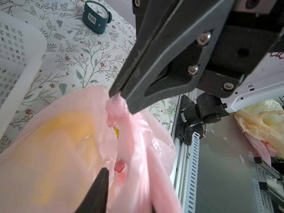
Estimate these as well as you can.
Prompt: Check which of the spot at pixel [99, 20] and the spot at pixel [11, 59] is farther from the camera.
Response: the spot at pixel [99, 20]

Prompt: camera to the spot at pixel [120, 78] distance pls
Response: about 6.9 centimeters

Prompt: Estimate how far from the lens the spot at pixel [104, 199] is.
Response: about 7.6 centimeters

Prompt: Estimate the camera's range to the spot at pixel [146, 70].
Response: about 6.7 centimeters

Prompt: How far is the spot at pixel [146, 70] located from the spot at pixel [104, 199]?
Response: about 8.1 centimeters

Prompt: Distance from camera: which is greater, the spot at pixel [5, 105] or the spot at pixel [166, 195]?
Response: the spot at pixel [5, 105]

Prompt: how far the spot at pixel [166, 195] from the spot at pixel [5, 105]
Response: about 22.0 centimeters

Prompt: Next, the distance between the spot at pixel [11, 59] and the spot at pixel [120, 78].
Response: about 32.1 centimeters

